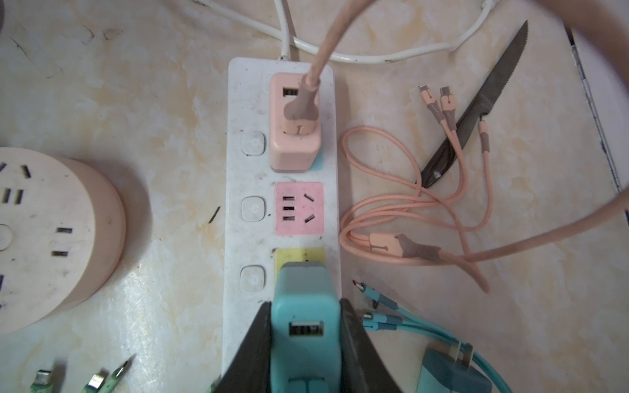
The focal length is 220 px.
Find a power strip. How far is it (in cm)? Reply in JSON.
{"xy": [285, 203], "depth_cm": 15.1}
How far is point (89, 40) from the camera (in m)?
0.172
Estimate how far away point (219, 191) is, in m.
0.174
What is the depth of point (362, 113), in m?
0.199
